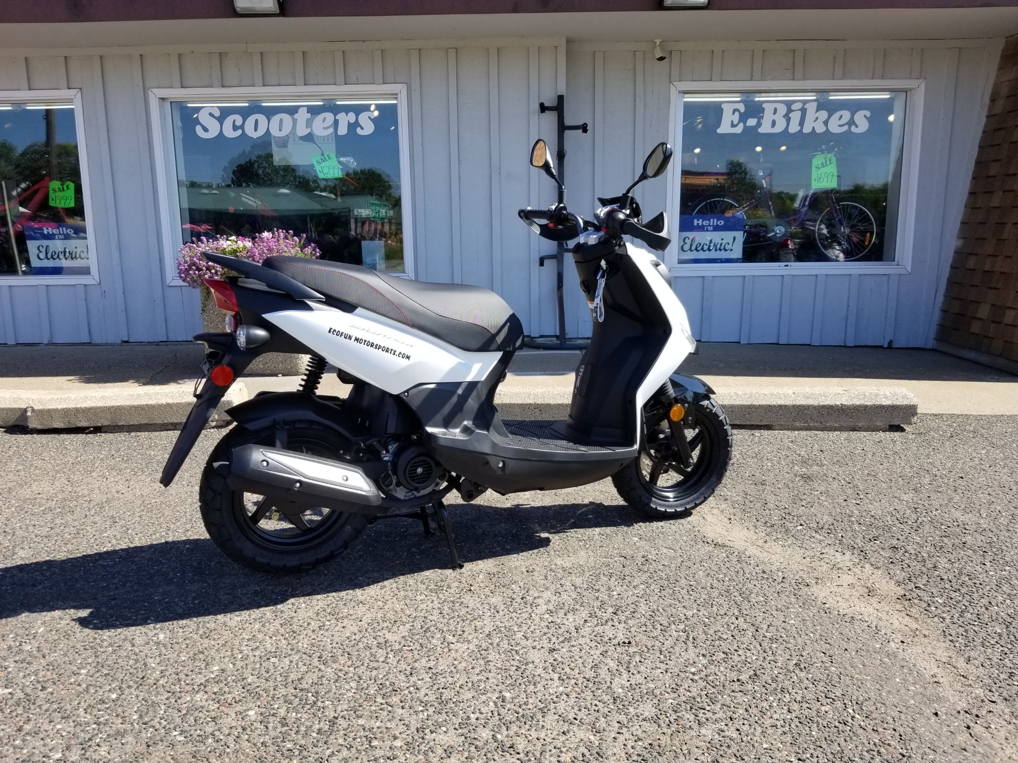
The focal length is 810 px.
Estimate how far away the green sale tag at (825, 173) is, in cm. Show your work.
Edge pixels: (824, 153), (824, 189)
Real span: about 34.7 cm
Apparent span = 189 - 153 = 36 px
Depth = focal length * real span / apparent span = 810 * 34.7 / 36 = 780.8 cm
